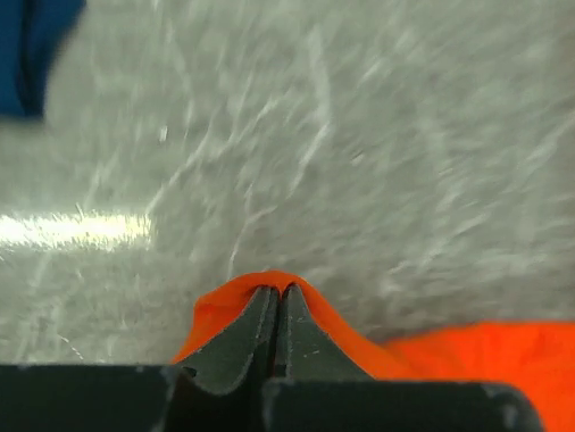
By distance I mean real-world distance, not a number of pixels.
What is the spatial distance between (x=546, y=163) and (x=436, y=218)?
0.161 m

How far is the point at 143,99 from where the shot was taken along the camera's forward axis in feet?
1.232

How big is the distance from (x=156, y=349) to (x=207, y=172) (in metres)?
0.152

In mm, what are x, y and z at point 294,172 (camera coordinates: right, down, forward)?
(7, -39, 406)

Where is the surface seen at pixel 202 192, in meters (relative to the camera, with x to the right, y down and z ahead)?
(-0.071, -0.019, 0.380)

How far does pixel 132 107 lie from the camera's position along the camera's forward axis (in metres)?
0.372

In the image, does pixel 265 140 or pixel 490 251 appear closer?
pixel 265 140

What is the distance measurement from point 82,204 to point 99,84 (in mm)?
98

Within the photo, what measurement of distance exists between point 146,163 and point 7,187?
0.335ft

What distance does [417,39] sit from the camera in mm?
459

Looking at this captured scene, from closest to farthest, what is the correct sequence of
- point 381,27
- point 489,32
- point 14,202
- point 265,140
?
point 14,202, point 265,140, point 381,27, point 489,32

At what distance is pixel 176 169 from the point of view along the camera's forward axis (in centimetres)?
37.6

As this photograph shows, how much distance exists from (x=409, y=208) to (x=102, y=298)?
11.33 inches

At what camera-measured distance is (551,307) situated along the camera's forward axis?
472 mm

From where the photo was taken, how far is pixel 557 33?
0.516 m

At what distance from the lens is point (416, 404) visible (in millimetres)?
31

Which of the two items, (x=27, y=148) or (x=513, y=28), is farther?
(x=513, y=28)

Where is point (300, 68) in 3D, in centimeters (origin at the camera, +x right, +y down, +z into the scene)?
(1.2, -13.6, 41.8)

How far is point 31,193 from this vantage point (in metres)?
0.344

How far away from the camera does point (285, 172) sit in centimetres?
40.3

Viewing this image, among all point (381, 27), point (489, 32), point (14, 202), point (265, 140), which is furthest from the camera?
point (489, 32)

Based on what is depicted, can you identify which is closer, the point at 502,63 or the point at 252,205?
the point at 252,205

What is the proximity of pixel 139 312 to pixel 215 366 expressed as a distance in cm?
30.2
